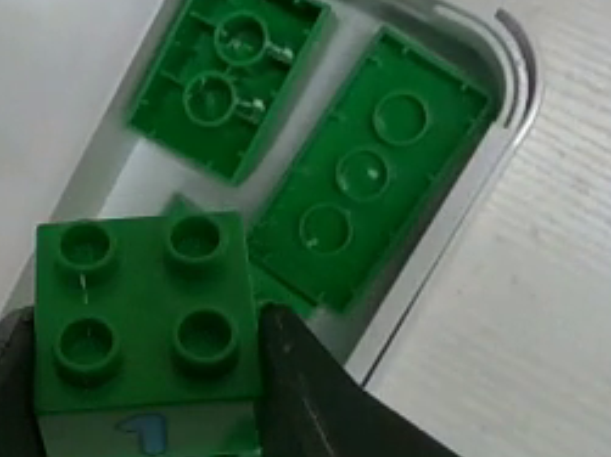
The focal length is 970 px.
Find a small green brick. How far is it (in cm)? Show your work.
Location: (144, 300)
Edges: (38, 346), (257, 331)
Size in the image = √((257 − 38)² + (346 − 331)²) = 220 px
Actual size ≈ 3.0 cm
Distance = focal length × actual size / size in the image = 970 × 3.0 / 220 = 13.2 cm
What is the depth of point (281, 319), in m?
0.13
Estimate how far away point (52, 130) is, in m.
0.27
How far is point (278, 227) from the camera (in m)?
0.23
